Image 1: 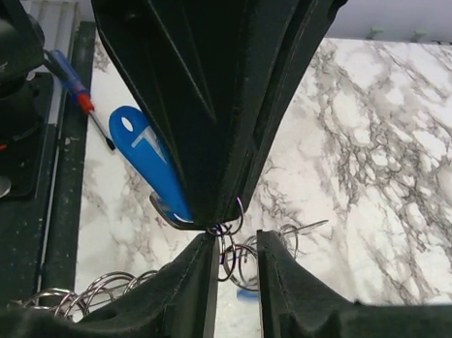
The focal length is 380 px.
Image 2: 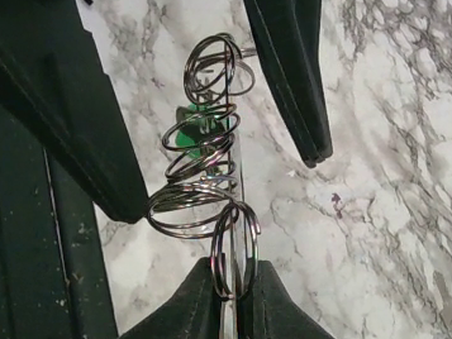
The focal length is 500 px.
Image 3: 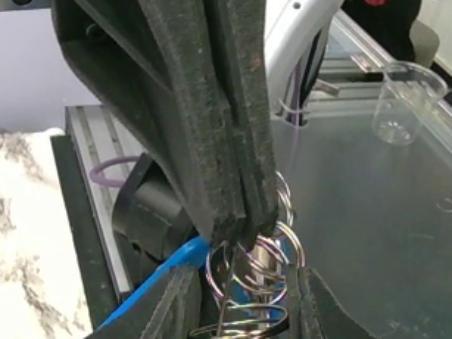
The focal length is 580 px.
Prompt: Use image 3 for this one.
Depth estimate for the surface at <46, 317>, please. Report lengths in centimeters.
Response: Approximately 49.9 cm.

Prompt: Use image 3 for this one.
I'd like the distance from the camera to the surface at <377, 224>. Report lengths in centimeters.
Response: Approximately 66.8 cm.

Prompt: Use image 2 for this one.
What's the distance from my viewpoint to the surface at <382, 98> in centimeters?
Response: Approximately 50.7 cm.

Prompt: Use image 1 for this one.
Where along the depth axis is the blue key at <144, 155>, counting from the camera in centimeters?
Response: Approximately 12.9 cm.

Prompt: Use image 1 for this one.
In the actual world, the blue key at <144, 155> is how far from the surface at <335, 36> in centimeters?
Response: Approximately 71.1 cm.

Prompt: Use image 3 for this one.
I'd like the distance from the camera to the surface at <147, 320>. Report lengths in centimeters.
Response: Approximately 10.3 cm.

